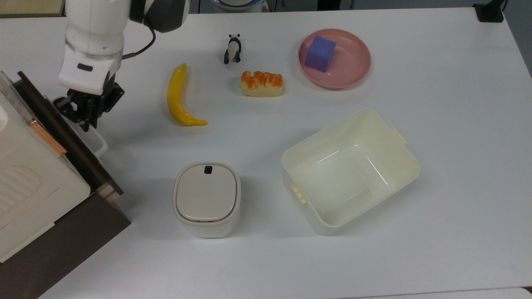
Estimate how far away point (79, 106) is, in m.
0.679
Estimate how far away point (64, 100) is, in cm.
65.8
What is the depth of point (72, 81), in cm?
55.9
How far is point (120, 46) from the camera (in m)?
0.594
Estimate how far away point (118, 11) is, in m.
0.531
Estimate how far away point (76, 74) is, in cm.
56.3
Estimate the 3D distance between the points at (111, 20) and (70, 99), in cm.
20.2
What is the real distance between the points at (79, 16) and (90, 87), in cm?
10.4
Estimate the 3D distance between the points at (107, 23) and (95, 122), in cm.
28.0
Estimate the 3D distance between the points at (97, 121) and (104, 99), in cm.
8.4
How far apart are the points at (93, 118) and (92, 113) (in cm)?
0.9
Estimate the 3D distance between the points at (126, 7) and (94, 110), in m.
0.270
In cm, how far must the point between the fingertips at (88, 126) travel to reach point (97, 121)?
2.1
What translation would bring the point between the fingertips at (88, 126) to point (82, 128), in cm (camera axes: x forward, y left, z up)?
-2.1, 0.1, -0.5
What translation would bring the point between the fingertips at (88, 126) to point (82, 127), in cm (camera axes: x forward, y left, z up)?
-2.2, 0.2, -0.5
